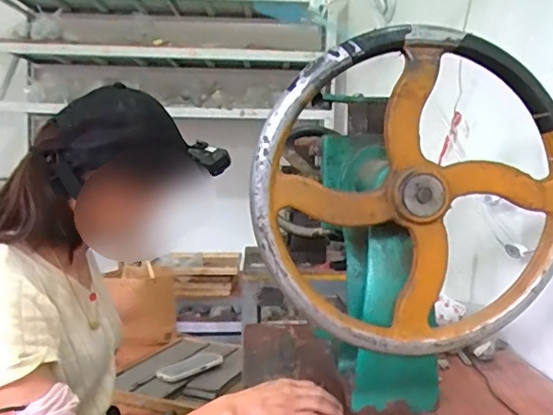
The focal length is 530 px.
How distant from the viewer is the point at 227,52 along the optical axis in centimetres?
259.9

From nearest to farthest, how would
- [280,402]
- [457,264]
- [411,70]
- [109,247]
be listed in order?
[411,70] < [280,402] < [109,247] < [457,264]

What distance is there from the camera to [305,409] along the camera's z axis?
69.6 cm

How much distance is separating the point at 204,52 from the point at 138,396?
181.5cm

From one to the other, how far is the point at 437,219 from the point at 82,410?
1.917 ft

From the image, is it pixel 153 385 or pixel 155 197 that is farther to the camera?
pixel 153 385

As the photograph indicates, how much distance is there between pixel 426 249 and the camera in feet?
2.078

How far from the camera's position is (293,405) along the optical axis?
2.274 feet

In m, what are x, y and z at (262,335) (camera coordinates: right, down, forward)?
(-0.028, 0.259, 1.080)

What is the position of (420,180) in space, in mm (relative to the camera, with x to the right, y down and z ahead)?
(166, -32, 604)

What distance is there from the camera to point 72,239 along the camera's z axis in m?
0.756

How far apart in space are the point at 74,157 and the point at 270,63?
6.982 ft

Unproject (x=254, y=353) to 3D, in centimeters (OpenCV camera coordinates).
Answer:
(-4.0, 27.2, 99.5)

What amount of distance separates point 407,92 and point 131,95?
1.266 ft

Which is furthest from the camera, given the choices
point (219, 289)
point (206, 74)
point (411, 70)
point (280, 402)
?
point (206, 74)

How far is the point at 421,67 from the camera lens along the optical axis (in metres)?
0.615

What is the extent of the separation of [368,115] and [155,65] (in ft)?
6.523

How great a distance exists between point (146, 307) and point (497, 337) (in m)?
1.206

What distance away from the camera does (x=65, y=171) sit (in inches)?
29.69

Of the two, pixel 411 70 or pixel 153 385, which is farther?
pixel 153 385

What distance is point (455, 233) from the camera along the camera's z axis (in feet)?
3.956

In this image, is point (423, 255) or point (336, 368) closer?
point (423, 255)

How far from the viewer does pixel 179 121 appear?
8.251ft
